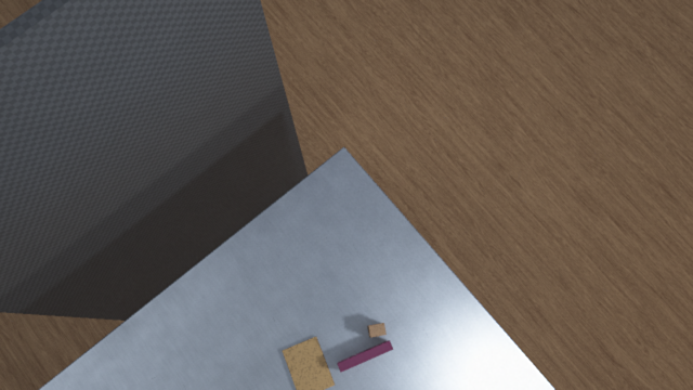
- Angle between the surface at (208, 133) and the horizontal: 90°
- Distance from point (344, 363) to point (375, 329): 7.0 centimetres
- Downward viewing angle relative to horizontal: 77°
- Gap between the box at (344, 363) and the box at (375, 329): 1.0 centimetres
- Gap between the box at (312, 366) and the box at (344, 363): 1.8 centimetres
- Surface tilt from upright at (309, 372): 90°
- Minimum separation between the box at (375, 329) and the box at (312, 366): 8.1 centimetres
